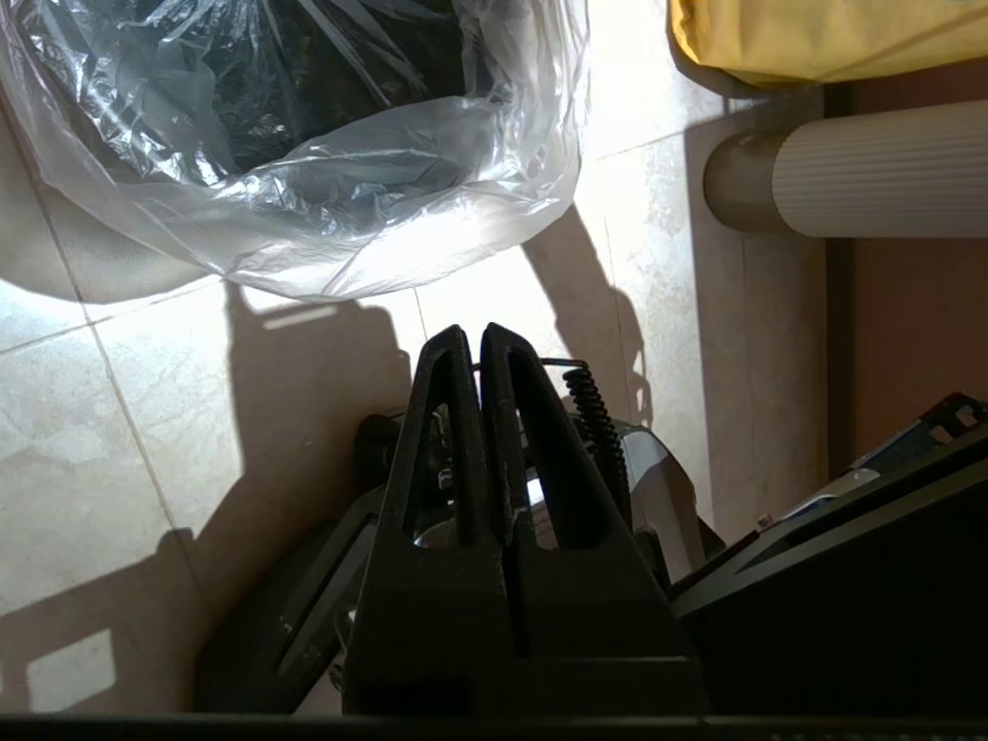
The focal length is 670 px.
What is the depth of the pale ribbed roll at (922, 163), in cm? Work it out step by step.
Actual size ~ 14.4 cm
Opposite edges: (922, 108), (922, 236)
Size in the image = 236 - 108 = 128 px
Depth = focal length * actual size / size in the image = 670 * 14.4 / 128 = 75.4 cm
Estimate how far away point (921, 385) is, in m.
1.13
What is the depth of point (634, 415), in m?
0.94
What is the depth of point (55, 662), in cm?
55.7
